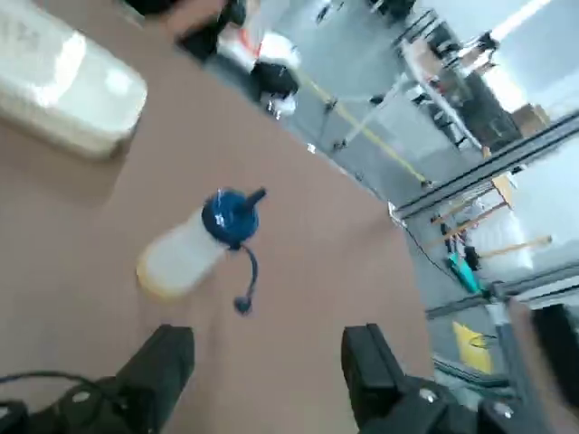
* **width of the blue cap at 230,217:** 53 mm.
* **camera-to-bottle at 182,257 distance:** 358 mm.
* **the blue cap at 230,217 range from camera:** 319 mm.
